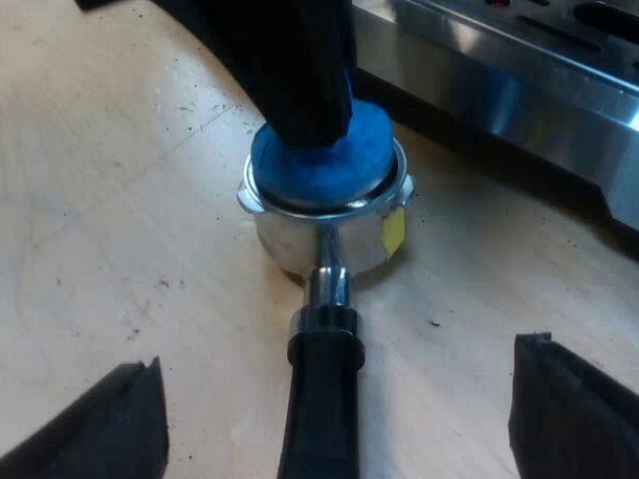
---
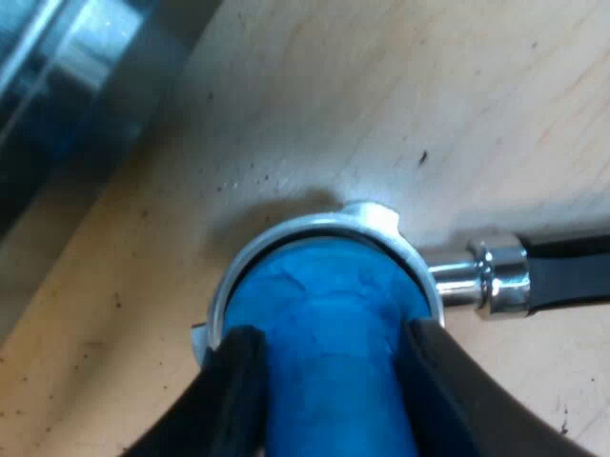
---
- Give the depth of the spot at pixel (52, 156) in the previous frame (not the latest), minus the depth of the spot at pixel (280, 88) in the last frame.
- 12.1 centimetres
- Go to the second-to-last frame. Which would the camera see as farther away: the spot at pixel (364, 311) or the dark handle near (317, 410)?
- the spot at pixel (364, 311)
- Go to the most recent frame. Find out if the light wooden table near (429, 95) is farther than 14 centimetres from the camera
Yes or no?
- yes
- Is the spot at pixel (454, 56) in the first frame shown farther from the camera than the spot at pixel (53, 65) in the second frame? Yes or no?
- yes
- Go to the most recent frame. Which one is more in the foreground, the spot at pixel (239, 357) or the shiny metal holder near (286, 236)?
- the spot at pixel (239, 357)
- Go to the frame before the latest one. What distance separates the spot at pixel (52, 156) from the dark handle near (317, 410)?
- 18.8 centimetres
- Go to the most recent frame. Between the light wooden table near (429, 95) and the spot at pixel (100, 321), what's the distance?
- 12.5 centimetres
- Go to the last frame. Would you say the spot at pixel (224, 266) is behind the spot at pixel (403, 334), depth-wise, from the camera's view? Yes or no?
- yes
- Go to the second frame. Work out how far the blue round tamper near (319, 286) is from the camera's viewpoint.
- 12.2 centimetres
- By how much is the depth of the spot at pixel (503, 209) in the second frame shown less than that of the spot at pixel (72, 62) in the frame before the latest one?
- 15.5 centimetres
